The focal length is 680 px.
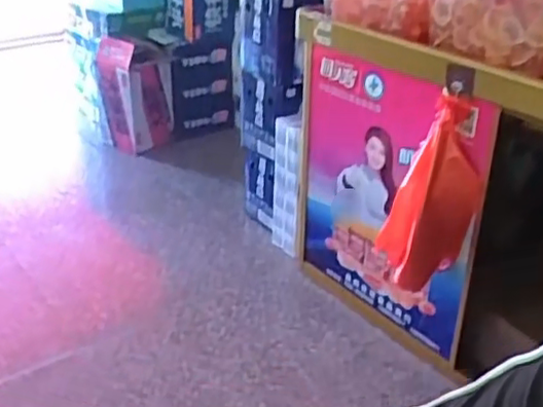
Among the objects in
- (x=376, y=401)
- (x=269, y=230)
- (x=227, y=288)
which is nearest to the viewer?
(x=376, y=401)

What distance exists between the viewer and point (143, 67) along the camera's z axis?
288.7 cm

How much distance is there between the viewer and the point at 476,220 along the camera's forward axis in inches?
60.42

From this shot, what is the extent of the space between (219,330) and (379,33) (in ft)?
2.772

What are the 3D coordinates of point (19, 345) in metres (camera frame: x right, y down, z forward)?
(-0.624, 0.352, 1.692)

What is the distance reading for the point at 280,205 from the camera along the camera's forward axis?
2228mm

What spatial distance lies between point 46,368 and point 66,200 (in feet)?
3.807

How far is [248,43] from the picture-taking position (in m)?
2.050

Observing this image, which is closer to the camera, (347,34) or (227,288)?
(347,34)

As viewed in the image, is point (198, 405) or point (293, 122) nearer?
point (198, 405)

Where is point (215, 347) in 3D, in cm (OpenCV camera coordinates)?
(-14.0, 36.2, 170.3)

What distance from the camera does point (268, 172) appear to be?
222.5 centimetres

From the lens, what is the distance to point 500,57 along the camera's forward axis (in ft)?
4.489

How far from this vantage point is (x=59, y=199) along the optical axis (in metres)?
2.665

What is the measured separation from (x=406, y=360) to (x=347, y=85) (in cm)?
72.9

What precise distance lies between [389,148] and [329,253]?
456 millimetres

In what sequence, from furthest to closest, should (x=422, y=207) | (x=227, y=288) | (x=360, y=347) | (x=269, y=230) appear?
(x=269, y=230), (x=227, y=288), (x=360, y=347), (x=422, y=207)

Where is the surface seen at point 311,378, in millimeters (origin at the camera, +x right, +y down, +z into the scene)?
(95, 419, 1618)

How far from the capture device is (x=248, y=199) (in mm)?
2385

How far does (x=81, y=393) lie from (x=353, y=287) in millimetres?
778

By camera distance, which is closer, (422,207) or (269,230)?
(422,207)

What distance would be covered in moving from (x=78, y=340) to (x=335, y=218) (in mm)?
750

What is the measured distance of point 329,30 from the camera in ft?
5.541
